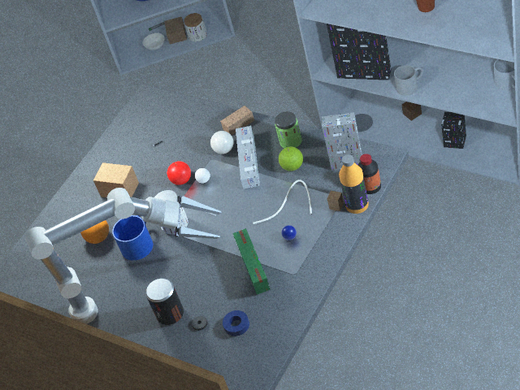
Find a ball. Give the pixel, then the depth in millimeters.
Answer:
(288, 232), 2930 millimeters

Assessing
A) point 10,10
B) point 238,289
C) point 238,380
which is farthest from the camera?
point 10,10

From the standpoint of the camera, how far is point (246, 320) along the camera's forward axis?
9.160 ft

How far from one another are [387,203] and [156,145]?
1.152 meters

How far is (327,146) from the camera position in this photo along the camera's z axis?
3.021m

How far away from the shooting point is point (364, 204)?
2958 mm

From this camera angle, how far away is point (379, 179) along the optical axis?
2989 mm

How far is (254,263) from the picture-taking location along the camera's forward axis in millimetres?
2863

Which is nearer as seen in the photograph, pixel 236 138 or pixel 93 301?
pixel 93 301

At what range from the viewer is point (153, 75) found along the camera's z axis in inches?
191.65

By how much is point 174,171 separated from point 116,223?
0.775ft

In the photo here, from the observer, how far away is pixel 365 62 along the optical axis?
406.4 cm

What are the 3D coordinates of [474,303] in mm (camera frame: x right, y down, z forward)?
(725, 368, 3761)

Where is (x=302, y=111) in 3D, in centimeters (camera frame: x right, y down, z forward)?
(17.4, -34.0, 453.3)

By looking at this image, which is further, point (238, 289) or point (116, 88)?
point (116, 88)

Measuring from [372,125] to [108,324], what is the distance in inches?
71.80

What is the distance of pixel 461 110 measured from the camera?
12.892 ft

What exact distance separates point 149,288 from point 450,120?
1750mm
